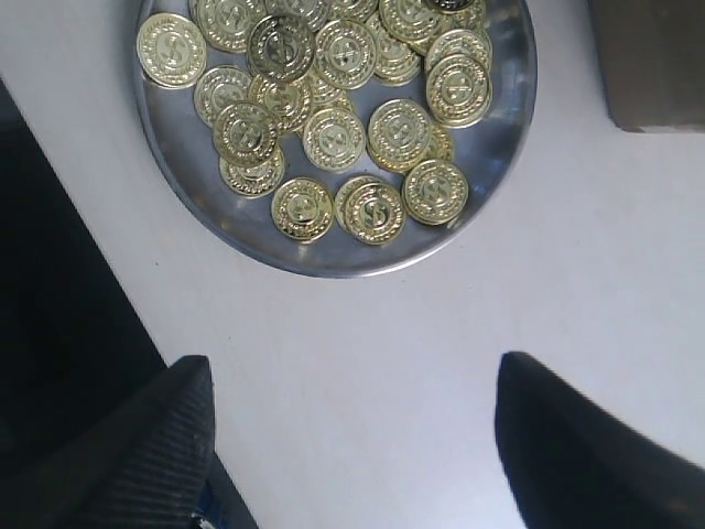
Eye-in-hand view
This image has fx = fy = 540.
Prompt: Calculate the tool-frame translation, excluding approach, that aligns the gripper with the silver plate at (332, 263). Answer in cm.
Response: Left 1.0cm and down 4.0cm.

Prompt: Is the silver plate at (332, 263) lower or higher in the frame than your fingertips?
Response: Higher.

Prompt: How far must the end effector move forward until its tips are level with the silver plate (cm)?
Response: About 17.2cm.

